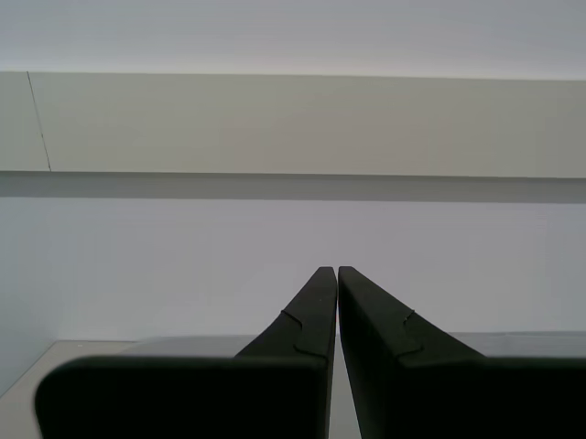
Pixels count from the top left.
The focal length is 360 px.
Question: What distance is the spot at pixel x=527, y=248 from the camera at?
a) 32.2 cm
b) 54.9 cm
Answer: b

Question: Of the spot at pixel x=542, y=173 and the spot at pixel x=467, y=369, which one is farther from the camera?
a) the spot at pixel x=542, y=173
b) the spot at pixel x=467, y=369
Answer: a

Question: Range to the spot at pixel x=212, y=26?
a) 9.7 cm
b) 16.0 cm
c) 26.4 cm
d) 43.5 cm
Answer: d

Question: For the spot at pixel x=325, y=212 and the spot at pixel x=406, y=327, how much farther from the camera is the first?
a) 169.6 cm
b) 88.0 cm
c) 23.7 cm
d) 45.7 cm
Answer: d

